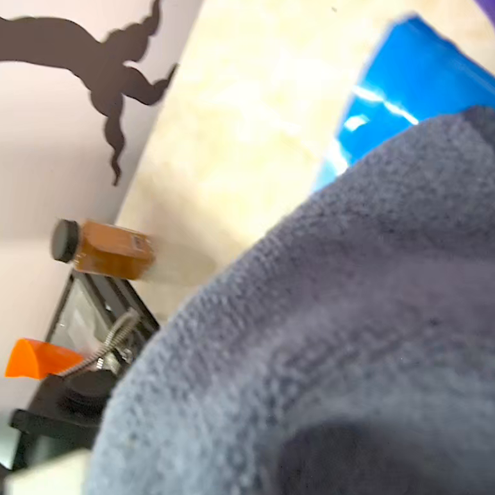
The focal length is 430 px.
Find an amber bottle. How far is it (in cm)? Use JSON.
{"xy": [114, 249], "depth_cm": 47.0}
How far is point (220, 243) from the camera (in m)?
0.425
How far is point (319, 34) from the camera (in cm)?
37.4
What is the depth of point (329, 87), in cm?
35.6
